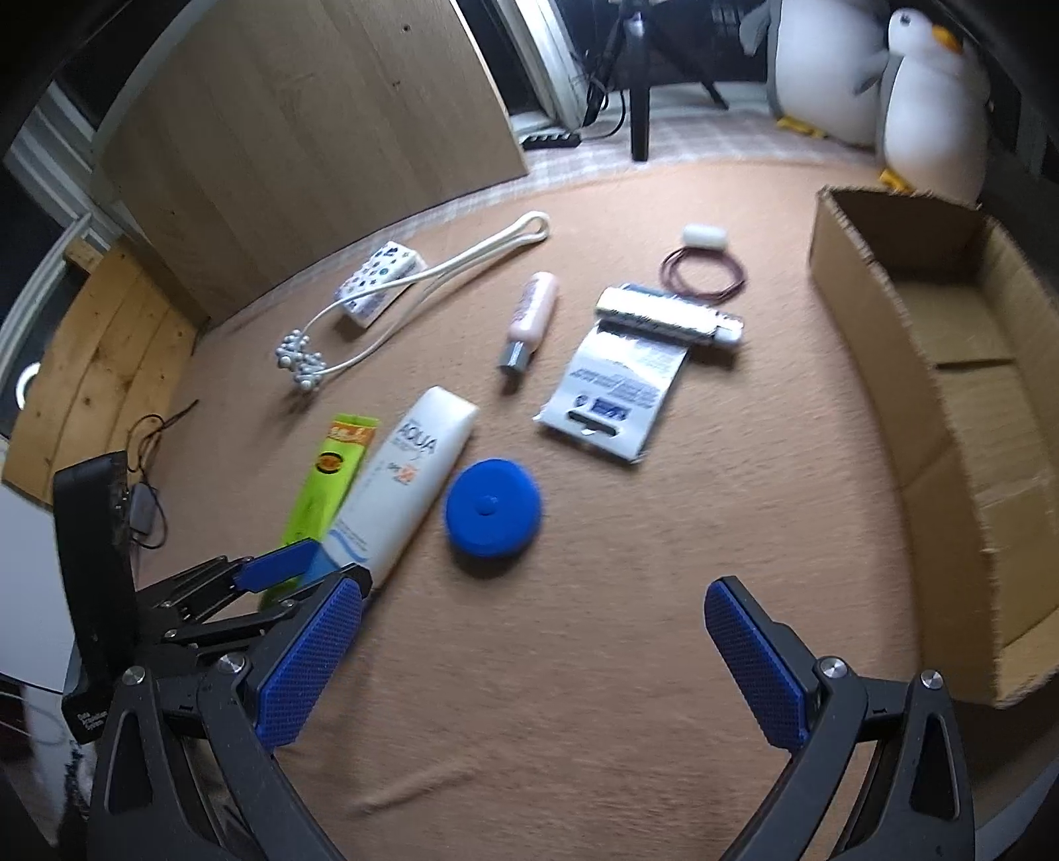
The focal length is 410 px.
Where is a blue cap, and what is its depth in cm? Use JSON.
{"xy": [494, 501], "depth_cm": 19.7}
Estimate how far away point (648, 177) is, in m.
0.282
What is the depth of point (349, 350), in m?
0.312
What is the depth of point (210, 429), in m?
0.373
